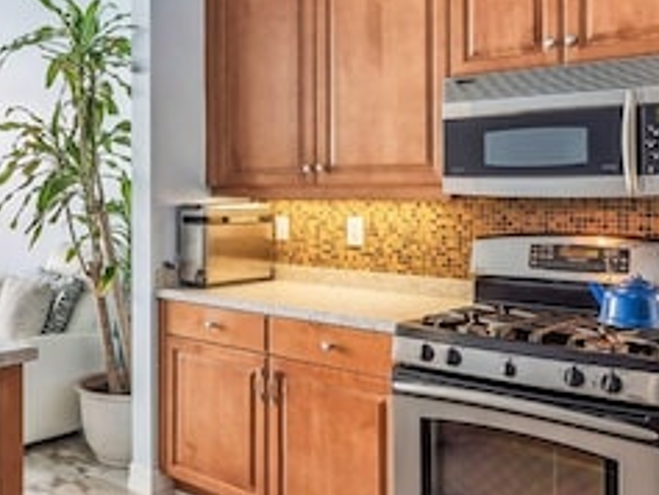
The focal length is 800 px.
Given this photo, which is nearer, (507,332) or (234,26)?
(507,332)

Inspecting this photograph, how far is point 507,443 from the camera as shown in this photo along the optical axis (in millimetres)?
2445

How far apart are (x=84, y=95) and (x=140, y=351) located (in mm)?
1178

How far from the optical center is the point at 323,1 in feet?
10.2

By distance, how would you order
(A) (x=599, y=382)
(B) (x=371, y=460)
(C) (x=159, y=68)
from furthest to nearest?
(C) (x=159, y=68)
(B) (x=371, y=460)
(A) (x=599, y=382)

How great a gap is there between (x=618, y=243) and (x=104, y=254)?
213 centimetres

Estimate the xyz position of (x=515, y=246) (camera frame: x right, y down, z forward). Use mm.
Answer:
(619, -17, 2977)

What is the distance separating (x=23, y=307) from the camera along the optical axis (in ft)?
12.9

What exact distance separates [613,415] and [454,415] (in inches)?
17.0

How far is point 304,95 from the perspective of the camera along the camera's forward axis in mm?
3209

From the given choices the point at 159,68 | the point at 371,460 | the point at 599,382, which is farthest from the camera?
the point at 159,68

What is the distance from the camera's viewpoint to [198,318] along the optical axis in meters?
3.21

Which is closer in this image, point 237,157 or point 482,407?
point 482,407

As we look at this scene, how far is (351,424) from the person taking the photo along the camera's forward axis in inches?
111

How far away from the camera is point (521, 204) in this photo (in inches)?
121

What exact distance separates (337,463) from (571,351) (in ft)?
3.11

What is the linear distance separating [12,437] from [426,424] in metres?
1.23

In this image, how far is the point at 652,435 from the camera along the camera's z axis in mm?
2217

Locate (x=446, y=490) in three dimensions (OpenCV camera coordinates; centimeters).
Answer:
(32, 72, 257)

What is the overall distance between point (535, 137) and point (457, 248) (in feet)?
2.24

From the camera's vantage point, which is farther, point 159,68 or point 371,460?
point 159,68

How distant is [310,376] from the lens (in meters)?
2.91

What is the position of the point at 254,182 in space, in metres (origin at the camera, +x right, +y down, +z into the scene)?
(-0.33, -0.28, 3.38)
